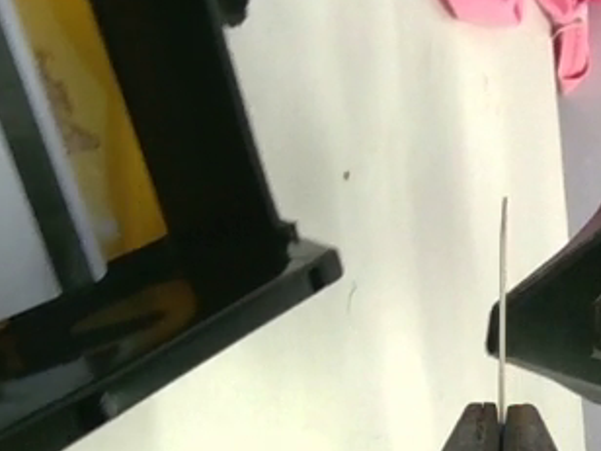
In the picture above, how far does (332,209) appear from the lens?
0.414 m

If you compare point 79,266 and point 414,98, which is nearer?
point 79,266

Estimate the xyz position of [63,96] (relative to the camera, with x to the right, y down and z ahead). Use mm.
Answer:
(-71, -39, 293)

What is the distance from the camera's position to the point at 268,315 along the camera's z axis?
233 mm

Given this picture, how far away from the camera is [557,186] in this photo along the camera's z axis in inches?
27.74

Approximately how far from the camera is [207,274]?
0.871 ft

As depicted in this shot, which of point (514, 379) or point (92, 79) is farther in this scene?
point (514, 379)

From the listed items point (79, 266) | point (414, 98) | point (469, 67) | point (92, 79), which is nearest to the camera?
point (79, 266)

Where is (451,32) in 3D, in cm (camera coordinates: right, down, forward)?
(10.0, -12.7, 55.9)

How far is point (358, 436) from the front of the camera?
401 mm

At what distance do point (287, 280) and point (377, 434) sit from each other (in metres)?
0.199

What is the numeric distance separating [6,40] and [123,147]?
0.065 m

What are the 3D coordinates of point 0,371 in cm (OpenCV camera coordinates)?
(-6.6, 3.4, 21.2)

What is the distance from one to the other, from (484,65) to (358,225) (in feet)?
0.754

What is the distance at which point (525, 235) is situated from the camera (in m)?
0.630

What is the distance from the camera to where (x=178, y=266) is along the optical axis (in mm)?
291

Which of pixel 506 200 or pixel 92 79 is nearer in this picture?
pixel 92 79

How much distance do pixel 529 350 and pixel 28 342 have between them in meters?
0.127

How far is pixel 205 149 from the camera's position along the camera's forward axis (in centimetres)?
30.3

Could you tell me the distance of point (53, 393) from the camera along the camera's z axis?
7.26 inches

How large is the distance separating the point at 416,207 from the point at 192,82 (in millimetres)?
215

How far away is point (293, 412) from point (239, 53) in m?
0.151

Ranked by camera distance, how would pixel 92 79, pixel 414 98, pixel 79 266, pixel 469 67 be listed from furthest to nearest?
1. pixel 469 67
2. pixel 414 98
3. pixel 92 79
4. pixel 79 266
